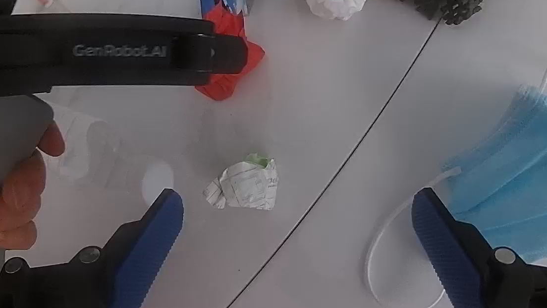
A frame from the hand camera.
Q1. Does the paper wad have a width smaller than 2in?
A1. Yep

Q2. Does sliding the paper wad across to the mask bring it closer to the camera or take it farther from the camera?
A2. Closer

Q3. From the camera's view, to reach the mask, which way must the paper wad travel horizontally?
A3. Right

